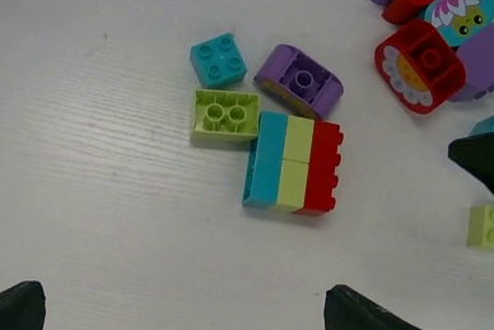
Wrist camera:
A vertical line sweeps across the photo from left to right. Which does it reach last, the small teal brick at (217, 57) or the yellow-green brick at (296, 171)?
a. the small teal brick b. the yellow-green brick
b. the yellow-green brick
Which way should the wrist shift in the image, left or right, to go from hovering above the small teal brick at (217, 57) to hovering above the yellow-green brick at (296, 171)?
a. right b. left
a. right
